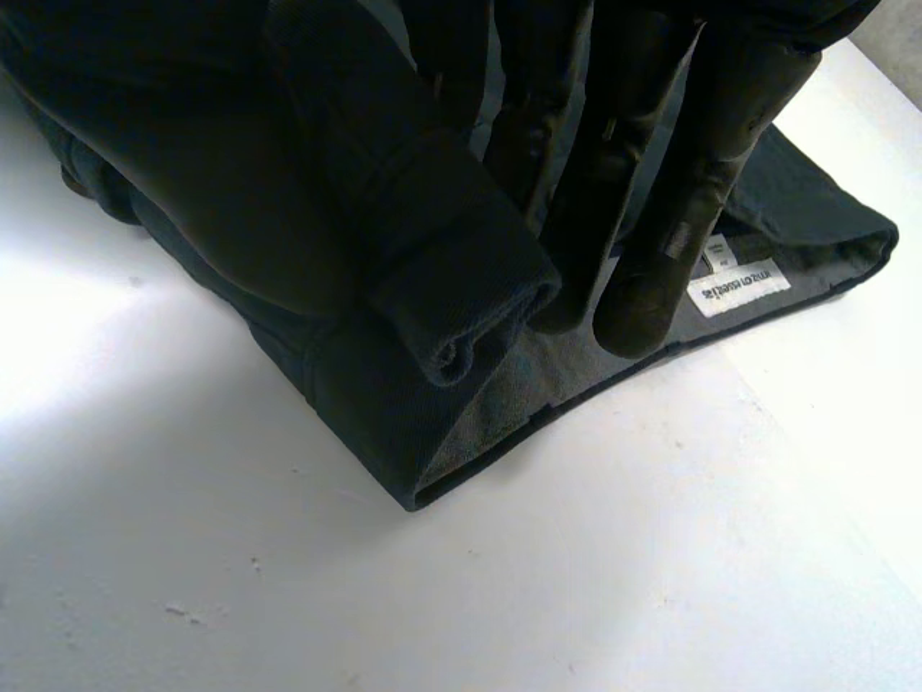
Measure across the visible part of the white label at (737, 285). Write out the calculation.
Actual span ≈ 1.7 cm
Edge pixels: (732, 268), (744, 304)
Span in pixels = √((744 − 732)² + (304 − 268)²) = 38 px
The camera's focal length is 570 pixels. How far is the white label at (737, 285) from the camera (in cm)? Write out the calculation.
Distance from the camera = focal length × actual span ÷ span in pixels = 570 × 1.7 ÷ 38 = 25.5 cm
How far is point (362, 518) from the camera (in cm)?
14.4
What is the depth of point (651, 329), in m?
0.117
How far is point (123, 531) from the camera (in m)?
0.127
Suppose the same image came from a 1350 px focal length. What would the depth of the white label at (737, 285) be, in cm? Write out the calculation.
Distance from the camera = focal length × actual span ÷ span in pixels = 1350 × 1.7 ÷ 38 = 60.4 cm
